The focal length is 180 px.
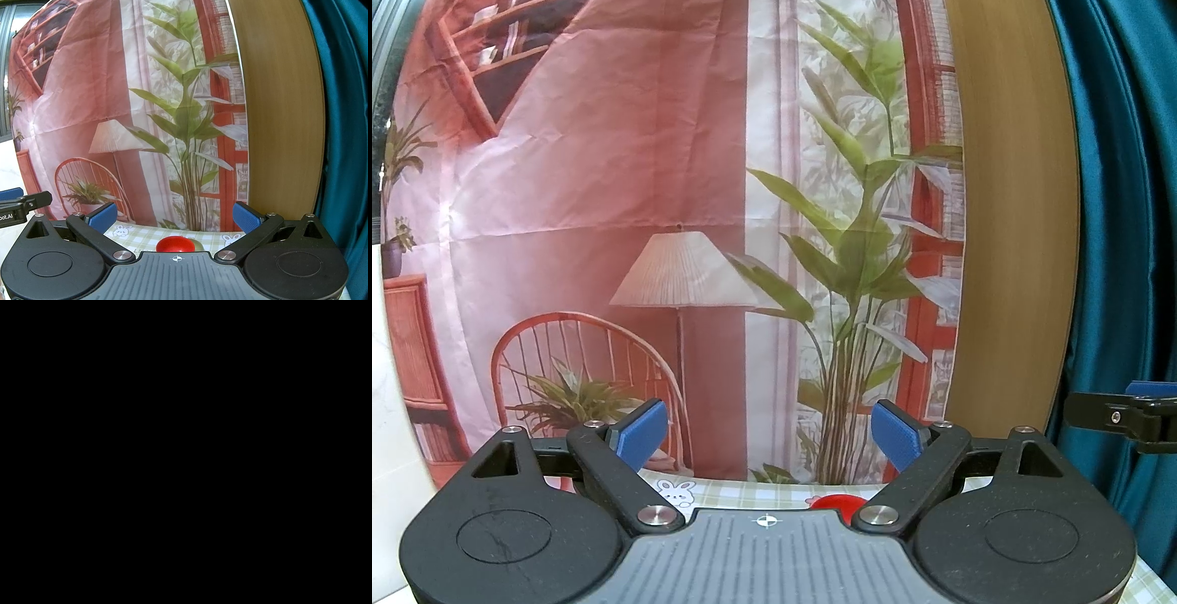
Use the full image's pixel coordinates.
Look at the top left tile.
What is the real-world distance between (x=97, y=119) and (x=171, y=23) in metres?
0.45

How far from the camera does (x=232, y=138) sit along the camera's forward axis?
596 millimetres

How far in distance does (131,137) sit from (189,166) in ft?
0.79

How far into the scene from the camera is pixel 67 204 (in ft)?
2.59

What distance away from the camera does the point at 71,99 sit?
622 millimetres

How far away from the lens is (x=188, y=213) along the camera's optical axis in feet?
2.34

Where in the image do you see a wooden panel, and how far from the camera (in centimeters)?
(278, 102), 53.5 centimeters

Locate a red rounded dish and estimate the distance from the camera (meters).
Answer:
[175,243], 0.530 meters

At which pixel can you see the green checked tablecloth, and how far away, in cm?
(141,235), 66.6 cm

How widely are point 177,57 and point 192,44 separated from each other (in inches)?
2.79

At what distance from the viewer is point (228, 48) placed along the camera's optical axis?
20.19 inches

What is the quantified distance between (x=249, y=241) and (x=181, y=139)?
1.853 ft

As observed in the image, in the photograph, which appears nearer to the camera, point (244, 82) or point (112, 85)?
point (244, 82)

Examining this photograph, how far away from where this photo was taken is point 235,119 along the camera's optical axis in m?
0.58

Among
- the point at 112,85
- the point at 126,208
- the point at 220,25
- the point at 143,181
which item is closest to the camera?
the point at 220,25

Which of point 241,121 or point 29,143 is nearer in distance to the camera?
point 241,121

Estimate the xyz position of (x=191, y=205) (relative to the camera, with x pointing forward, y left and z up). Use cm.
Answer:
(69.7, -3.2, -22.7)

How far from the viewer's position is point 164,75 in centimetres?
56.7

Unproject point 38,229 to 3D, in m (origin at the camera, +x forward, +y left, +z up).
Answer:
(0.063, 0.077, -0.041)

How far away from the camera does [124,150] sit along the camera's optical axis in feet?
2.17
